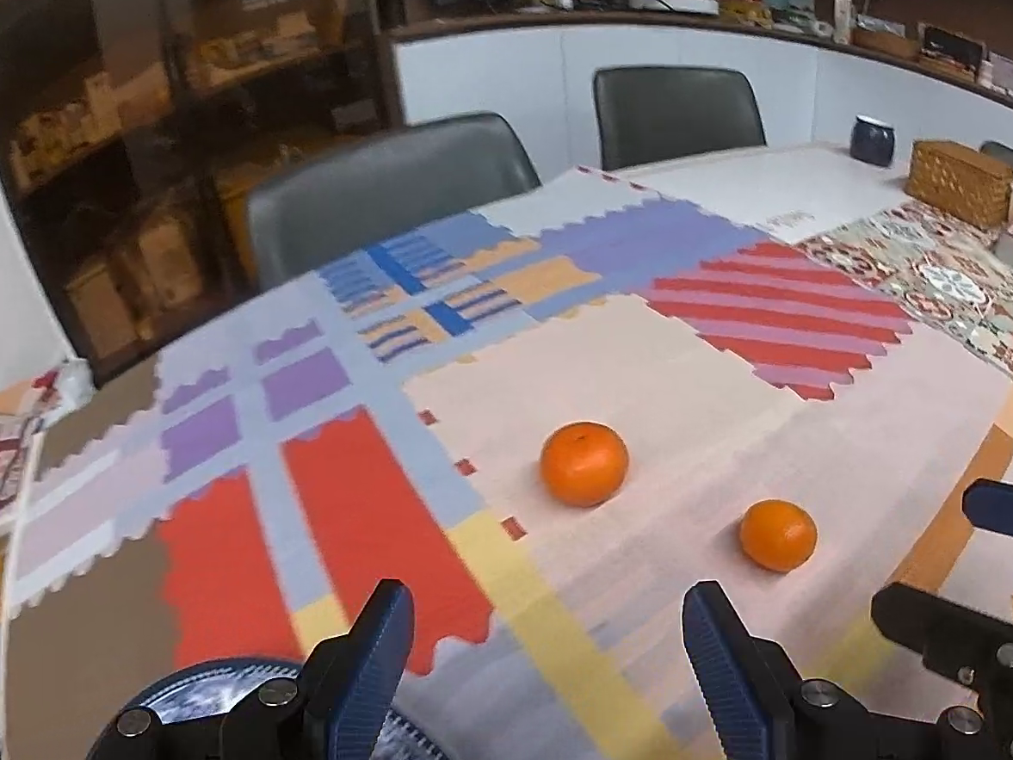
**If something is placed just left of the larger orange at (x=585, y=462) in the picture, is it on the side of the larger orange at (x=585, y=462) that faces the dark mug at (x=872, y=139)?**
no

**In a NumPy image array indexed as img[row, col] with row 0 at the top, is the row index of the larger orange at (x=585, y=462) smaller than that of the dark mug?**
no

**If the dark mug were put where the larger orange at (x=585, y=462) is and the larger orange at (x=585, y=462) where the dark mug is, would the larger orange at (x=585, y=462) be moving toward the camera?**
no

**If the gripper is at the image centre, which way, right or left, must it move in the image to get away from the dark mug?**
left

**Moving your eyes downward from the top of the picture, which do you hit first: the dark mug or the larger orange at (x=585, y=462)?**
the dark mug

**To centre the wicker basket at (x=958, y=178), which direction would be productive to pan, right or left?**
right

